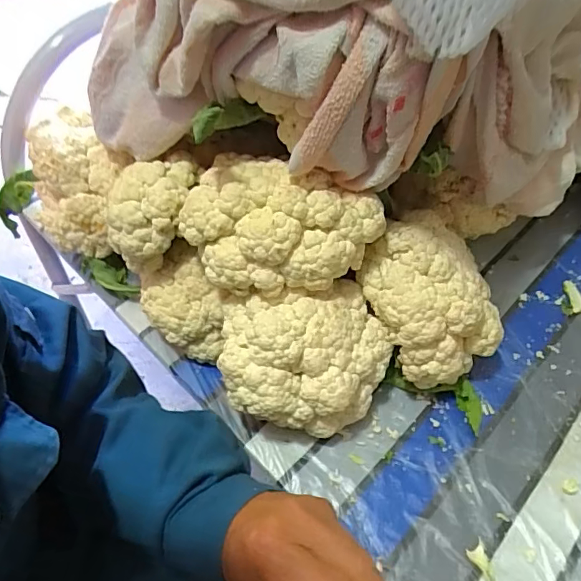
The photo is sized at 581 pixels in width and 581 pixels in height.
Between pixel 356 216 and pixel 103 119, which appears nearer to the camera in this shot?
pixel 356 216

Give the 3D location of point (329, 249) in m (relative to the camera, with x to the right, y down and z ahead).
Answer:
(0.032, -0.034, 0.405)

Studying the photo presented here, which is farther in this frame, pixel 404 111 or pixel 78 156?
pixel 78 156

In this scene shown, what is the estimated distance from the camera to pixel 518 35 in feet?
1.166

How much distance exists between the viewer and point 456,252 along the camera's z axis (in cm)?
46.9

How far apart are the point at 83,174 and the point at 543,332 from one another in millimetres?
547

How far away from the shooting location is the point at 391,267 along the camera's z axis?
453mm

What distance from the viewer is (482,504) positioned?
0.450 meters

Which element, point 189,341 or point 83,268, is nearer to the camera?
point 189,341

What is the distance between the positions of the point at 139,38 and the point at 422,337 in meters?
0.339

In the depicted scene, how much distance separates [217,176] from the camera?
42.4cm

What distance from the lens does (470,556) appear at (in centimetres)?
42.0

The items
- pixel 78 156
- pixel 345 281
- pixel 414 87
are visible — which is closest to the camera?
pixel 414 87

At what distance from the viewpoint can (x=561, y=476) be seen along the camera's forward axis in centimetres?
46.9

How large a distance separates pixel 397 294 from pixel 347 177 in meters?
0.114

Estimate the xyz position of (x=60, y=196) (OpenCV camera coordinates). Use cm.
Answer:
(-25.3, -10.3, 53.8)

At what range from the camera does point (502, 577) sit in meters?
0.414

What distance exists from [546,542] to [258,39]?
0.473 m

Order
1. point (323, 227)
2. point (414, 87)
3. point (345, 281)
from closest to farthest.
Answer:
1. point (414, 87)
2. point (323, 227)
3. point (345, 281)

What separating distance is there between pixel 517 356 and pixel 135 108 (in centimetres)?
47.2

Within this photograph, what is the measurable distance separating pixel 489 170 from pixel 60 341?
1.291 ft

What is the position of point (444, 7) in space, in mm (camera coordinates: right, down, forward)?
(94, -172, 299)

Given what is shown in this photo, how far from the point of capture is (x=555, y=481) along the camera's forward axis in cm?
46.6
